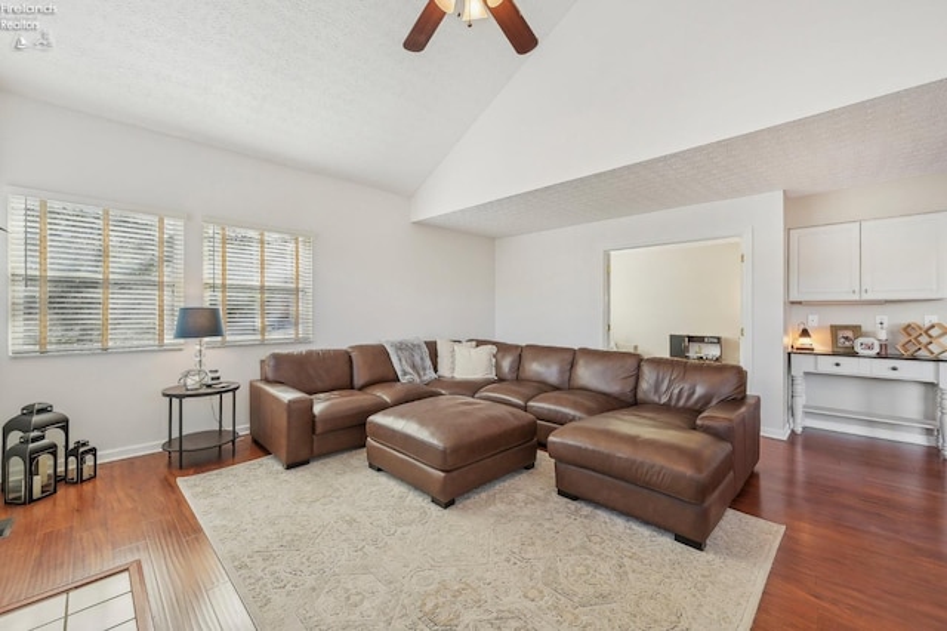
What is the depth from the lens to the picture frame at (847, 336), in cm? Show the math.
Edges: (830, 334), (861, 334)
Actual size across the line of sight ≈ 33.2 cm
Apparent size = 861 - 830 = 31 px
Focal length ≈ 390 px
Depth = focal length * actual size / apparent size = 390 * 33.2 / 31 = 417.7 cm
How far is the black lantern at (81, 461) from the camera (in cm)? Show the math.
Edges: (79, 439), (79, 483)
Actual size across the line of sight ≈ 31.7 cm
Apparent size = 483 - 439 = 44 px
Depth = focal length * actual size / apparent size = 390 * 31.7 / 44 = 281.0 cm
